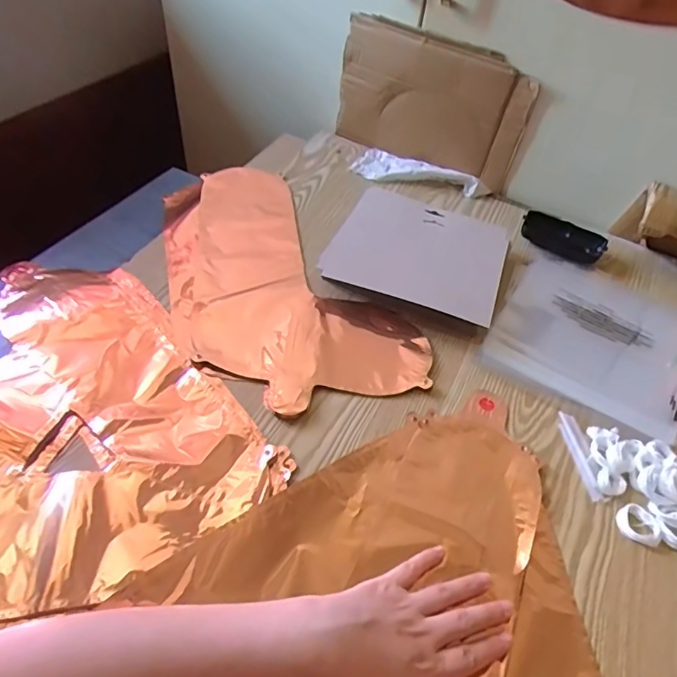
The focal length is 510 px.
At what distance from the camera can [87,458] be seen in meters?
0.442

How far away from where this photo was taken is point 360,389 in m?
0.518

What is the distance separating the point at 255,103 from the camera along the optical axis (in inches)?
46.88

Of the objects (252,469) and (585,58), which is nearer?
(252,469)

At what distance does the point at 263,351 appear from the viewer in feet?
1.743

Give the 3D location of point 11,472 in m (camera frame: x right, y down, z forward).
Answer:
(-0.273, 0.112, 0.429)

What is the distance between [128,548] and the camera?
39.0cm

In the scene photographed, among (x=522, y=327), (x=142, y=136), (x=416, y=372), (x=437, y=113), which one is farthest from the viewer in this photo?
(x=142, y=136)

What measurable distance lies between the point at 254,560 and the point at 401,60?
685mm

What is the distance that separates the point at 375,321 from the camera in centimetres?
59.0

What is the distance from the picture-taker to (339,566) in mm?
403

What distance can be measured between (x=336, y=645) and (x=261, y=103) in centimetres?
116.0

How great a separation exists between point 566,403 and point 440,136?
1.511 feet

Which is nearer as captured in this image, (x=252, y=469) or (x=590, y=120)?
(x=252, y=469)

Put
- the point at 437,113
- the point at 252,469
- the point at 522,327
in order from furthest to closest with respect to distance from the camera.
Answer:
the point at 437,113 > the point at 522,327 > the point at 252,469

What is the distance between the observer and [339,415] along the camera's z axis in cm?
49.9

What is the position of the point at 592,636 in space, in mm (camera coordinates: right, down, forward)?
(192, 225, 388)

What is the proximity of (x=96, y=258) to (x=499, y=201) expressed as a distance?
0.594 metres

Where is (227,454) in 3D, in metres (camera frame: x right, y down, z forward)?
(-0.097, 0.102, 0.453)

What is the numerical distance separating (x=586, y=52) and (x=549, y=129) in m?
0.100

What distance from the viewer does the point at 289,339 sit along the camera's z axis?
1.791ft

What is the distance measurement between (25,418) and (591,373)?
0.569 m

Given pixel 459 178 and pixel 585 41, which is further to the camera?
pixel 459 178
